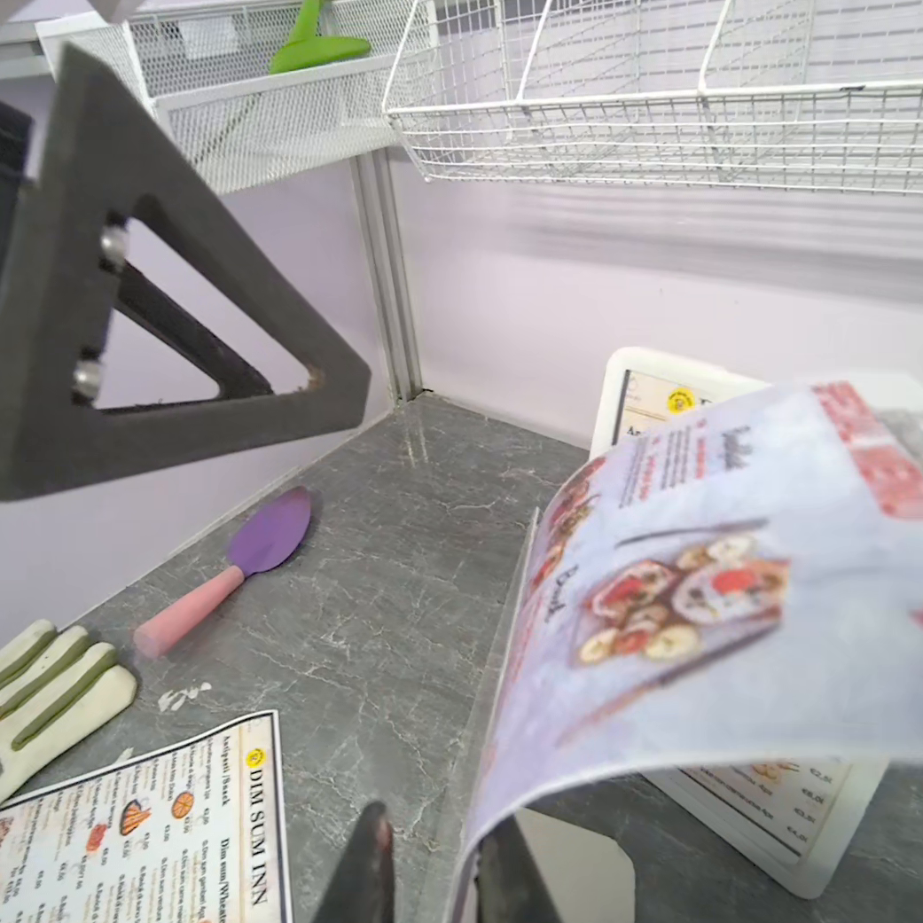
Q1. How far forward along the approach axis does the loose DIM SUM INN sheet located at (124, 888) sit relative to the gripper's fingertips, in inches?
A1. 5.9in

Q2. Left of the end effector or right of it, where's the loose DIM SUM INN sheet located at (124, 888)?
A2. Left

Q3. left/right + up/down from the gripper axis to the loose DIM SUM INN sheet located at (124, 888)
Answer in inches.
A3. 6.9in to the left and 9.8in down

